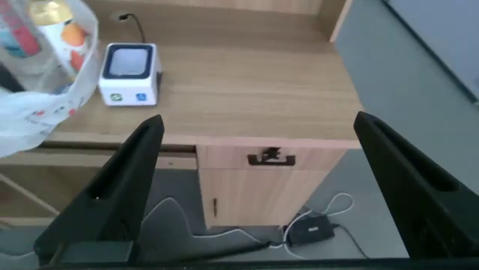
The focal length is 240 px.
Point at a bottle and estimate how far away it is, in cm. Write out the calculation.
Location: (50, 13)
Opposite edges: (49, 41), (76, 23)
Apparent size = sqrt((76 - 49)**2 + (41 - 23)**2) = 32 px
Real size ~ 5.7 cm
Distance = focal length * real size / apparent size = 240 * 5.7 / 32 = 42.8 cm
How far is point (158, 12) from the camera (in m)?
0.644
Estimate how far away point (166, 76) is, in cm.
53.0
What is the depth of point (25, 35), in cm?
46.2
